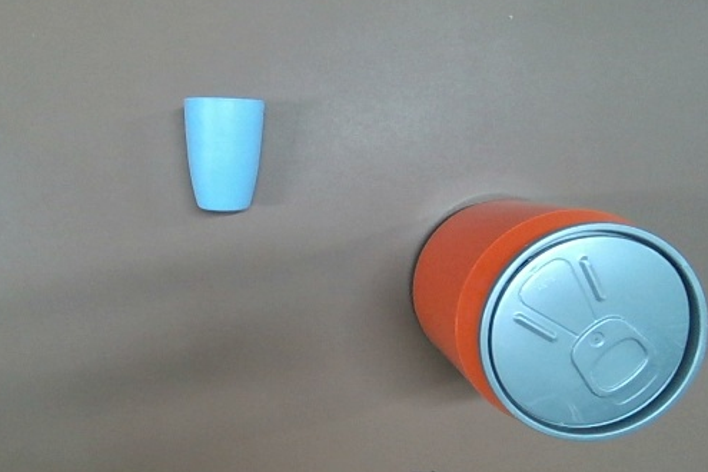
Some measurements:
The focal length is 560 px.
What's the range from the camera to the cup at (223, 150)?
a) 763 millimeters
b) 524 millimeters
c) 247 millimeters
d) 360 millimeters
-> b)
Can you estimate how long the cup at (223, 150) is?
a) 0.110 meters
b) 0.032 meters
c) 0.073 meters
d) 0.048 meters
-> a)
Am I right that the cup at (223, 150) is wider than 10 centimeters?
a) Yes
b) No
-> b)
